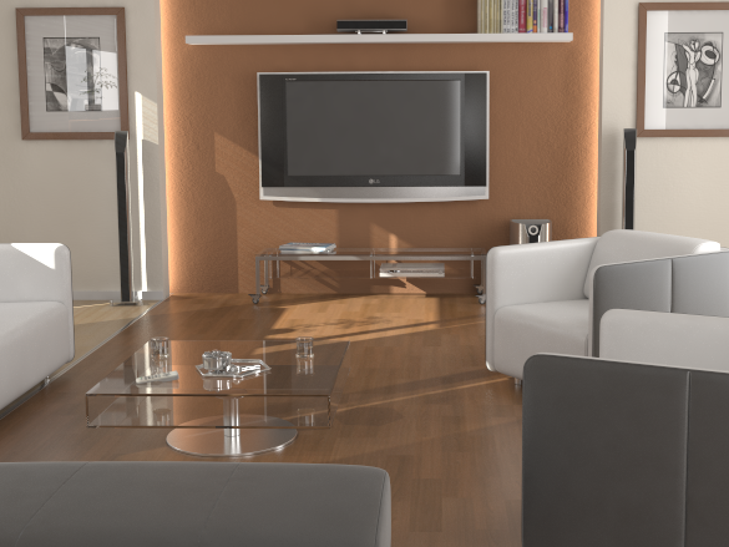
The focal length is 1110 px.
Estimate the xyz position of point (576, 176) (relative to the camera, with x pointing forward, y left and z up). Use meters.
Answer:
(7.64, -1.48, 0.68)

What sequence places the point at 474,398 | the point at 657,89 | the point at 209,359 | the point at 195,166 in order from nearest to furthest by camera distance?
the point at 209,359
the point at 474,398
the point at 657,89
the point at 195,166

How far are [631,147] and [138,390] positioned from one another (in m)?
4.13

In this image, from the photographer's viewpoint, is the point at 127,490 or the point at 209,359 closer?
the point at 127,490

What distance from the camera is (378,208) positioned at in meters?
7.77

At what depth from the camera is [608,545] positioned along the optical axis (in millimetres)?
3030

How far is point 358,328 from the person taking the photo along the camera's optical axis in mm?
6664

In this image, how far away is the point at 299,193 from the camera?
771 cm

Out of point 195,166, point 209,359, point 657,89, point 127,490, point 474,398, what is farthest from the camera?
point 195,166

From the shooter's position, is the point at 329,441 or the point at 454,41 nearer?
the point at 329,441

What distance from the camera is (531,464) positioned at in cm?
311

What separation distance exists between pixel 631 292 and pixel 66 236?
437cm

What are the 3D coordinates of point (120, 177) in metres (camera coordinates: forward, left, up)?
(7.37, 1.62, 0.64)

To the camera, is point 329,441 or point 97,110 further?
point 97,110

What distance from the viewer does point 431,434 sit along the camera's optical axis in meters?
4.55

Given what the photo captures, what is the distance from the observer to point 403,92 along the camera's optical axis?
24.7 ft

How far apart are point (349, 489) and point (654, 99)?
16.6ft

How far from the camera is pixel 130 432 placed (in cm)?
463

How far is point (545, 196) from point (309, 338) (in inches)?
136

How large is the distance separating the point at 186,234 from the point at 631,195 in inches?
122

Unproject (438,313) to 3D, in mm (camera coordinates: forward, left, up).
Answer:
(7093, -473, -255)

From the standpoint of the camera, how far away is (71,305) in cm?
561

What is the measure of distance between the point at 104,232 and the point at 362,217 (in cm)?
178
